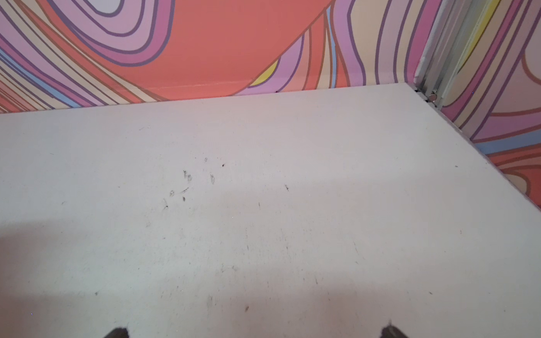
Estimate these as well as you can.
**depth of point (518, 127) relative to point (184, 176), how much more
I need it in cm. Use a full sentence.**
Measured from the camera, point (518, 127) sits behind point (184, 176) by 5.1 cm.

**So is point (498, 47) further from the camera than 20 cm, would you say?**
yes

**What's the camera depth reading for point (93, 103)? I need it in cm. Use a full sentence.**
From where the picture was taken, point (93, 103) is about 39.6 cm away.

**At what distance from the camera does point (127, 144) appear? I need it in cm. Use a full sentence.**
Point (127, 144) lies at roughly 29.8 cm from the camera.

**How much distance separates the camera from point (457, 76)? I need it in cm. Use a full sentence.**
The image puts point (457, 76) at a depth of 39.1 cm.

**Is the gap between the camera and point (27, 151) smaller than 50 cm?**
yes

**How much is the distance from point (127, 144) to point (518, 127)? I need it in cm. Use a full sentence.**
From point (127, 144) to point (518, 127) it is 44.2 cm.

